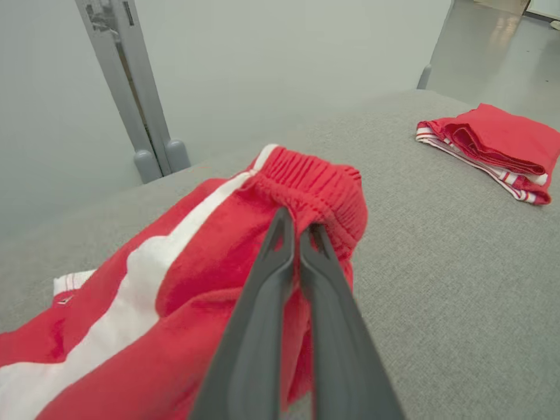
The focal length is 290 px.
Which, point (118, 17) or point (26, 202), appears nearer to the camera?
point (118, 17)

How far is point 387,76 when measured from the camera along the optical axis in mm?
909

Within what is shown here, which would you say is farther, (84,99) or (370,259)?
(84,99)

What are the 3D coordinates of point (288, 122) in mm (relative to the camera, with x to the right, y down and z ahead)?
(25, -246, 788)

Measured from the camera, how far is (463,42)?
2206mm

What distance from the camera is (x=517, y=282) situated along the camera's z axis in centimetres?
25.6

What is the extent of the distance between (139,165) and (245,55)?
0.33 meters

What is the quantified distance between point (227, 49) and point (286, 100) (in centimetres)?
21.6

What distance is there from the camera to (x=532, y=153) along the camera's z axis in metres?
0.36

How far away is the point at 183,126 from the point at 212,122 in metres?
0.07

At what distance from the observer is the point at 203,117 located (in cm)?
63.4

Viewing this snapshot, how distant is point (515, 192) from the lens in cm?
33.5

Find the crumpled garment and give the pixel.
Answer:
[193, 263]

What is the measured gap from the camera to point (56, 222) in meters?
0.30

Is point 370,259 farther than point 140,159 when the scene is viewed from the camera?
No

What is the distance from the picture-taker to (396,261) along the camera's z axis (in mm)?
262

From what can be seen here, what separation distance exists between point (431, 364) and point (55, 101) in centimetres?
61.5

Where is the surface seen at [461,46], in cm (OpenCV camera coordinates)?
(146.6, -131.6, 215.0)
